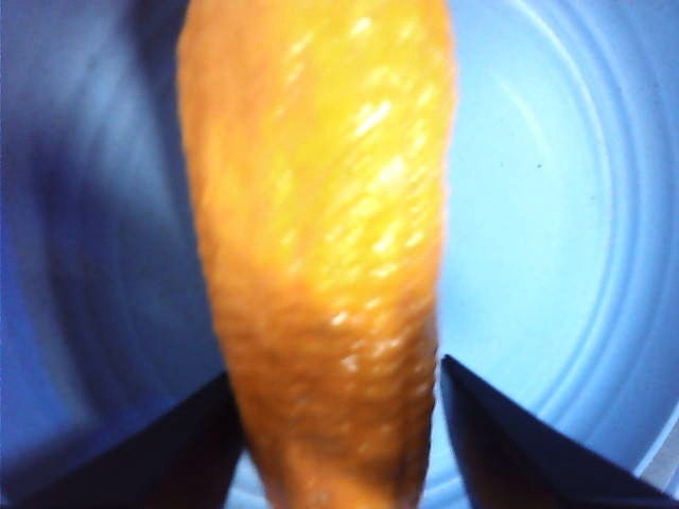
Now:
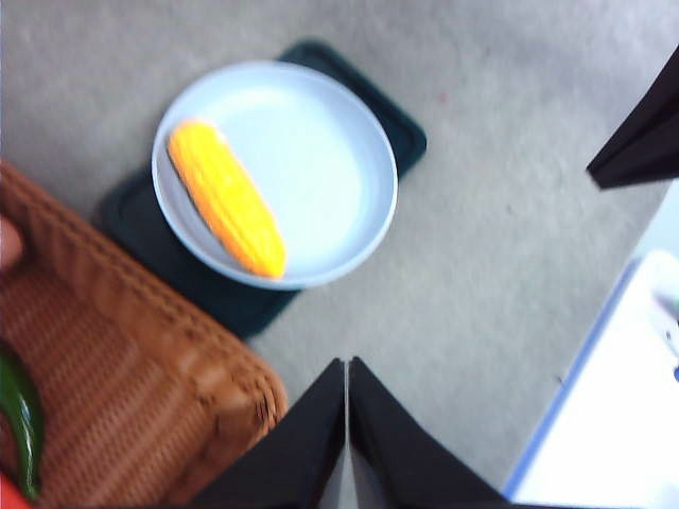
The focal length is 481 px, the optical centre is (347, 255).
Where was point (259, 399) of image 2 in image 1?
out of view
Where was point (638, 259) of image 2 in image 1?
out of view
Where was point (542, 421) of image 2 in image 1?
out of view
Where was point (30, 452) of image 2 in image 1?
out of view
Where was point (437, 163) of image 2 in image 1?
out of view
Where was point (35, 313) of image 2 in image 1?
out of view
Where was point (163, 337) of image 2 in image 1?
out of view
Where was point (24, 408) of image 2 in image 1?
out of view
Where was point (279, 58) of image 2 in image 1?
out of view
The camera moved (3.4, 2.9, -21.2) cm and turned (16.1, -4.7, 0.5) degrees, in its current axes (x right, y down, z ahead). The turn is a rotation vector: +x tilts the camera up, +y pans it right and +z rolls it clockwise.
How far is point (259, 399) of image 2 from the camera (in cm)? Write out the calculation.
Same point in image 1: out of view, so can't triangulate
Estimated depth ≈ 32.1 cm
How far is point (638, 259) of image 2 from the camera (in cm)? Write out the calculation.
Same point in image 1: out of view, so can't triangulate
Estimated depth ≈ 49.8 cm
